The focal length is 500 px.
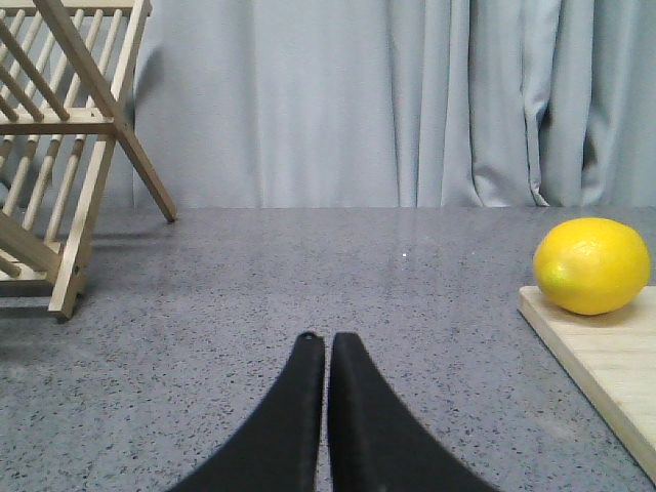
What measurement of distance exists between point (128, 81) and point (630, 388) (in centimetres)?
49.2

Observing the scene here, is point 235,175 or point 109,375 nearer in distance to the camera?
point 109,375

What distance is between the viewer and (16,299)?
16.79 inches

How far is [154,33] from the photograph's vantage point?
0.637 metres

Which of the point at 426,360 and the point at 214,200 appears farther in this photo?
the point at 214,200

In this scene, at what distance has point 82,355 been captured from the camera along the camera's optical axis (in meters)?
0.342

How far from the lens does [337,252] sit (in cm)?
53.3

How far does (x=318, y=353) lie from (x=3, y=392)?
287 mm

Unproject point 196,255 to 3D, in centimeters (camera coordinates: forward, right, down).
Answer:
(52.6, -13.8, 3.2)

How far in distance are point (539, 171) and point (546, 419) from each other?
0.483 metres

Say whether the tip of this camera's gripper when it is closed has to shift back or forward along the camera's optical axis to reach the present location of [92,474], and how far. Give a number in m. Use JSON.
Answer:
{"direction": "forward", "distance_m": 0.123}

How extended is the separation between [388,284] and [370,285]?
0.055 feet

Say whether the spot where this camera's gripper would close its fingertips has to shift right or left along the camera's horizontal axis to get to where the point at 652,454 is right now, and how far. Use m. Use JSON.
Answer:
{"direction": "right", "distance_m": 0.145}

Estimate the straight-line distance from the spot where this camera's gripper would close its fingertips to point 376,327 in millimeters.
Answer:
263

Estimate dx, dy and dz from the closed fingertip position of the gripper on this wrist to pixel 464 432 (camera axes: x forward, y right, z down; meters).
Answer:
(0.148, 0.071, 0.074)

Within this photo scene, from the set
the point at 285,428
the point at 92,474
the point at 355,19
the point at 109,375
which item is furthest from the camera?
the point at 355,19

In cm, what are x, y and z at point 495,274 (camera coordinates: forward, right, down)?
(47.3, 15.6, 4.6)

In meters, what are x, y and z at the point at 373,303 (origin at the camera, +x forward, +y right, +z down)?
(0.413, 0.037, 0.064)

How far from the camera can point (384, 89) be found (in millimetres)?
673

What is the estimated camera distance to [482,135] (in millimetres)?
692

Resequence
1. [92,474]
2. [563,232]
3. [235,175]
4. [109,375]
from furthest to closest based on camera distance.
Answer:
[235,175] > [563,232] > [109,375] > [92,474]

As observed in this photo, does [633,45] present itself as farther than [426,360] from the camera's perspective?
Yes

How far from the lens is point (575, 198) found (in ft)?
2.327

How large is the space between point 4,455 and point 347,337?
23.4cm

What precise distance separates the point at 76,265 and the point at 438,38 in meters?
0.493

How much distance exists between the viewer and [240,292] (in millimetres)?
438

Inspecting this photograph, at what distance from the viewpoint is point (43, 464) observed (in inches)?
9.67
